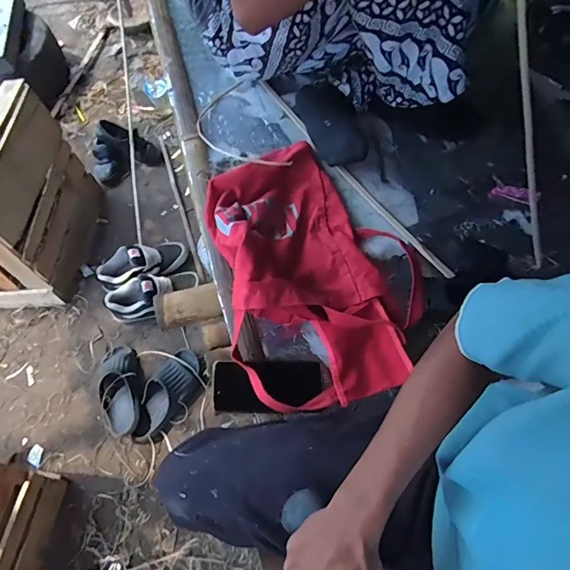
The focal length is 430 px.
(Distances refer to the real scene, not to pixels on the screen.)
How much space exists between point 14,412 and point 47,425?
115 mm

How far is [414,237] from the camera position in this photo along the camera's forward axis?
2.513ft

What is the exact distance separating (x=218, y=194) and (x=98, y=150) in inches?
42.13

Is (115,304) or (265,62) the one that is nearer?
(265,62)

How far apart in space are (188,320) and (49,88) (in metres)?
1.625

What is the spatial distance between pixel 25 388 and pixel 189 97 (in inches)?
36.94

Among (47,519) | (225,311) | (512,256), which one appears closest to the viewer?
(225,311)

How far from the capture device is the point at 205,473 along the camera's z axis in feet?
1.808

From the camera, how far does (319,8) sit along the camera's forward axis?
674 mm

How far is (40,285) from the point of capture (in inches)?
50.74

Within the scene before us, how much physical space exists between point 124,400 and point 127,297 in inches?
11.48

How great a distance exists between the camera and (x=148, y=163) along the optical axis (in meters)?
1.598

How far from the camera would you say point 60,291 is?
130.1cm

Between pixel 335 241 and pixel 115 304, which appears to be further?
pixel 115 304

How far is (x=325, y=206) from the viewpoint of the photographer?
78.8cm

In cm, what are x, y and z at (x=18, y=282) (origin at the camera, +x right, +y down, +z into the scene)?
(-80.0, -0.9, 127.9)

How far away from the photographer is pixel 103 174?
1.561 m

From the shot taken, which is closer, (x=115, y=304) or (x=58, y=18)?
(x=115, y=304)

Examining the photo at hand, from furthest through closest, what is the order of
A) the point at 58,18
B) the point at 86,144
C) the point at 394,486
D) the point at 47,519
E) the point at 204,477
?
the point at 58,18 → the point at 86,144 → the point at 47,519 → the point at 204,477 → the point at 394,486

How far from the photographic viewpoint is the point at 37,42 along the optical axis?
1747 millimetres

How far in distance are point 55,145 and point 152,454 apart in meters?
0.972

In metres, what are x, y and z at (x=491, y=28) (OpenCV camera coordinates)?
(0.494, -0.613, 1.022)

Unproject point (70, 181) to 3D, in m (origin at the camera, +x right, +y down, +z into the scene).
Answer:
(-0.713, -0.344, 1.420)
